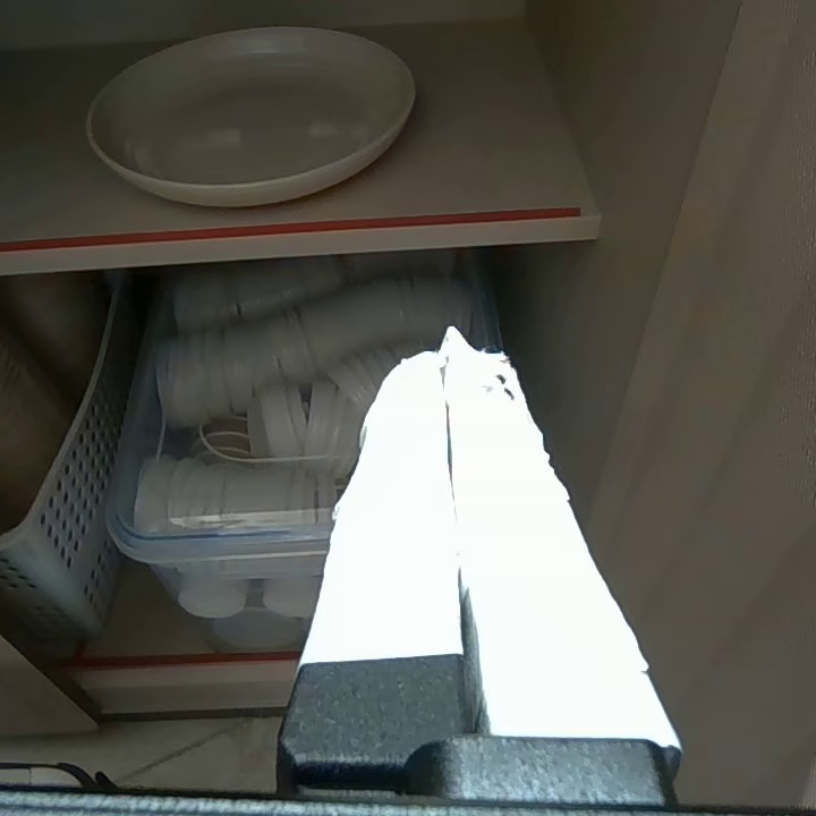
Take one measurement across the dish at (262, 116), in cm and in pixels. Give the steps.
Physical size ≈ 19.9 cm
Edge pixels: (88, 134), (414, 101)
Apparent size = √((414 - 88)² + (134 - 101)²) = 328 px
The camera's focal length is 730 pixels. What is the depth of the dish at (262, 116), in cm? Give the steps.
Depth = focal length × physical size / apparent size = 730 × 19.9 / 328 = 44.3 cm
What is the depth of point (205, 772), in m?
0.687
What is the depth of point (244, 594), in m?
0.595
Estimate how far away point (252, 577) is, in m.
0.554
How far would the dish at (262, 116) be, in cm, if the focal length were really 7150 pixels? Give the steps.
Depth = focal length × physical size / apparent size = 7150 × 19.9 / 328 = 433.8 cm
